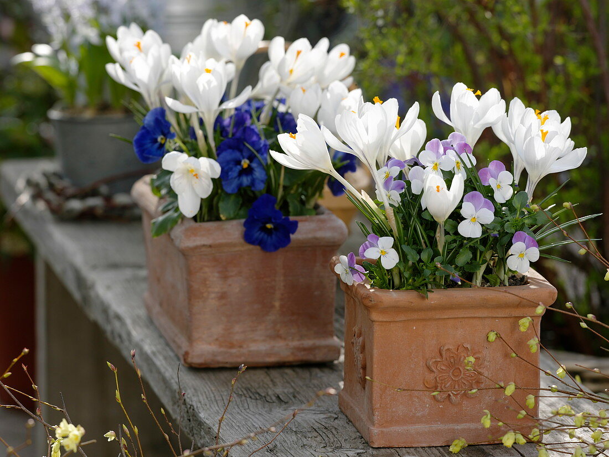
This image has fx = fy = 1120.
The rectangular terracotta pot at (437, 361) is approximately 6 in in width.
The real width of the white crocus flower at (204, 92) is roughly 2 in.
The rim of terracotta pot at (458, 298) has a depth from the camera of 30 in.
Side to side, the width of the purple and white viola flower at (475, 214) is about 1 in.
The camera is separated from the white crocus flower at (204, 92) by 34 in.
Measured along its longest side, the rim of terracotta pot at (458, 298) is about 6 in.
